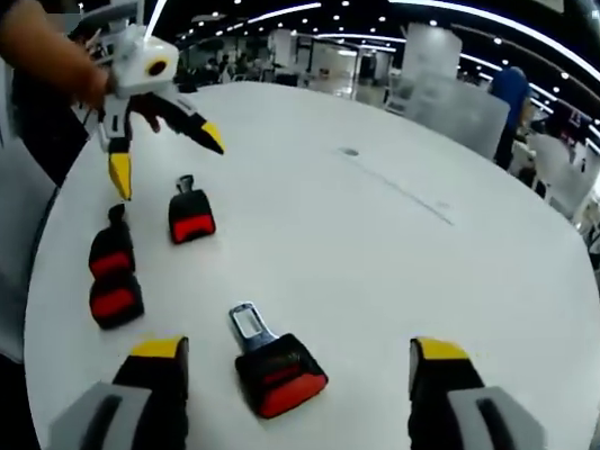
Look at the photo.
Looking at this photo, what's the depth of the spot at (266, 349)? Measure in cm. A rough figure will do.
14
Looking at this photo, what's the depth of the spot at (460, 228)? Measure in cm. A rough figure will do.
30
Looking at this photo, what's the depth of the spot at (199, 257)? Measure in cm. A rough figure will do.
23
